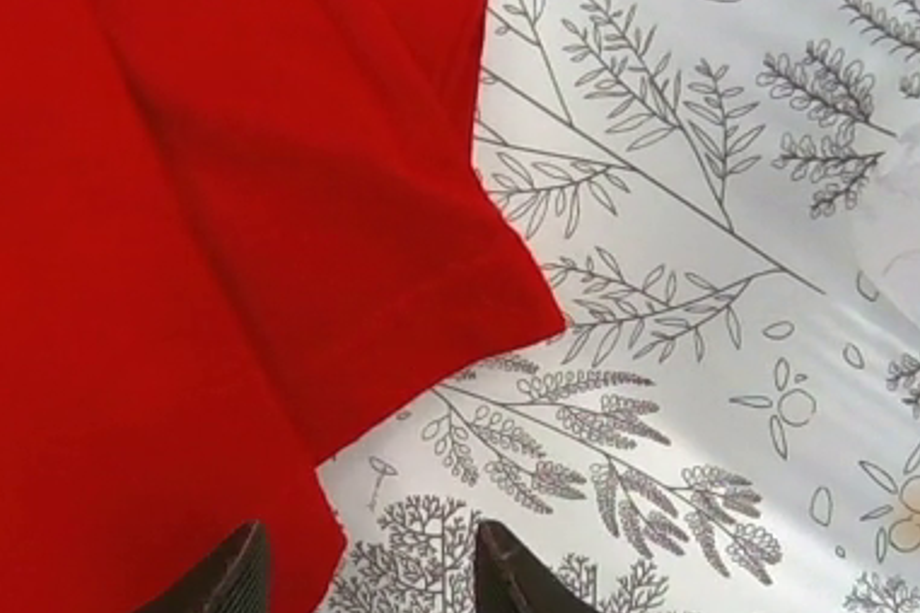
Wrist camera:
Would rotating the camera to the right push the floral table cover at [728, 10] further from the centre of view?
no
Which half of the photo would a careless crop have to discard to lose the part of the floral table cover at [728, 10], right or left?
right
